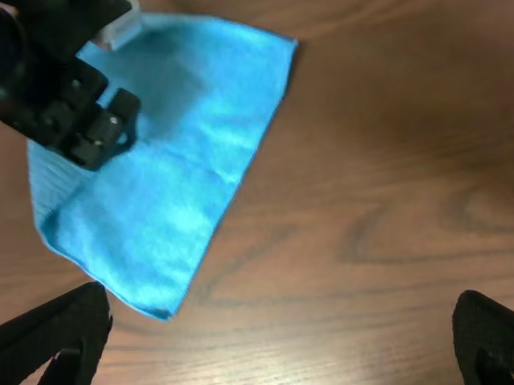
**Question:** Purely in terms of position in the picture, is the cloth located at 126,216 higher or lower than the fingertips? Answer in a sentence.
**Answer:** In the picture, the cloth located at 126,216 appears higher than the fingertips.

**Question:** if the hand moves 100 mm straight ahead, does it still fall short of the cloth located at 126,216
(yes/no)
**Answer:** Yes.

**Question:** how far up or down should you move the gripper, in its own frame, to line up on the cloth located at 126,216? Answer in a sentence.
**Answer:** The up/down move of the end effector in its own frame that lines it up with the cloth located at 126,216 is 102 mm down.

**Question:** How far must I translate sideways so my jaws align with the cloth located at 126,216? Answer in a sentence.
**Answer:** With respect to the gripper tips, the lateral displacement of the cloth located at 126,216 is 152 mm to the left.

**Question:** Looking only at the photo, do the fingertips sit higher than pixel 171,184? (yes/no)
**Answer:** No.

